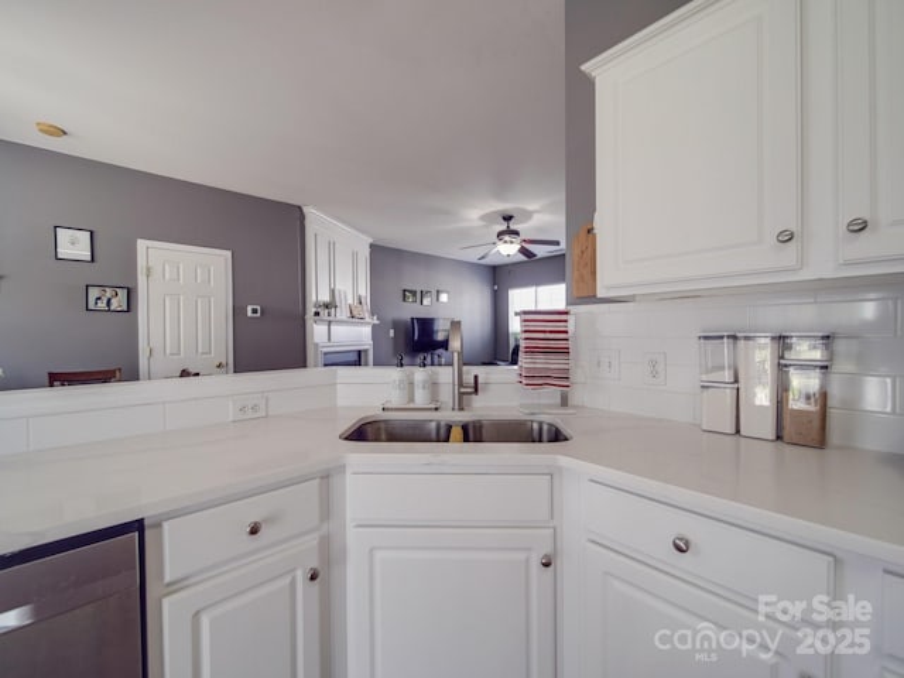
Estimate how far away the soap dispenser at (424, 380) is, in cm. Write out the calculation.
Edges: (422, 354), (423, 405)
Physical size ≈ 22.0 cm
Size in pixels = sqrt((423 - 422)^2 + (405 - 354)^2) = 51 px
Focal length ≈ 380 px
Depth = focal length * physical size / size in pixels = 380 * 22.0 / 51 = 163.9 cm
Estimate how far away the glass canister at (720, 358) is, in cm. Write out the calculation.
Edges: (717, 332), (717, 383)
Physical size ≈ 15.7 cm
Size in pixels = 383 - 332 = 51 px
Depth = focal length * physical size / size in pixels = 380 * 15.7 / 51 = 117.0 cm
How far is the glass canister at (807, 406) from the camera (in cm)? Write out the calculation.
Edges: (805, 364), (803, 446)
Physical size ≈ 21.6 cm
Size in pixels = sqrt((805 - 803)^2 + (446 - 364)^2) = 82 px
Depth = focal length * physical size / size in pixels = 380 * 21.6 / 82 = 100.1 cm
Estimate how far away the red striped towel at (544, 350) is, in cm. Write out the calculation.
Edges: (544, 310), (544, 387)
Physical size ≈ 32.0 cm
Size in pixels = 387 - 310 = 77 px
Depth = focal length * physical size / size in pixels = 380 * 32.0 / 77 = 157.9 cm
